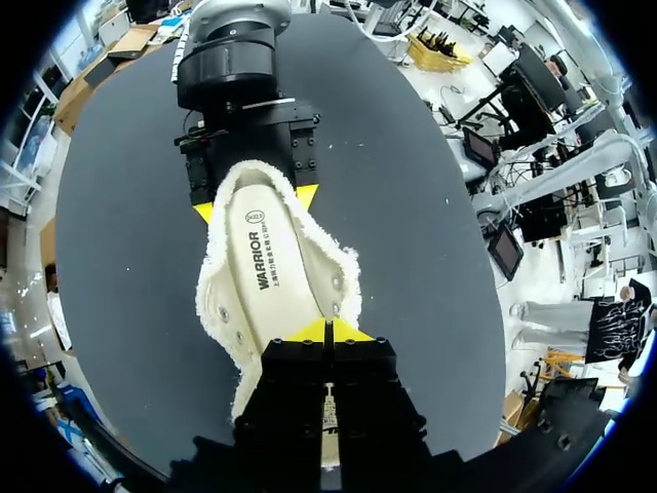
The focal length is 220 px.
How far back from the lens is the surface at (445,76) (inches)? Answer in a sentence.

The range from the camera to the surface at (445,76) is 60.7 in.

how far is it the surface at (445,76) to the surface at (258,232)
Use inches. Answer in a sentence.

Going straight from the surface at (445,76) to the surface at (258,232) covers 99.4 in.

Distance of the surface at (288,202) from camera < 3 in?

No

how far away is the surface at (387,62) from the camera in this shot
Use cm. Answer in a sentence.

Looking through the camera, the surface at (387,62) is about 29.3 cm away.

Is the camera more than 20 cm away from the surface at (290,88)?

Yes

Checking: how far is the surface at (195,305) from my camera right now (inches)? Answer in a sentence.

The surface at (195,305) lies at roughly 7.1 in from the camera.

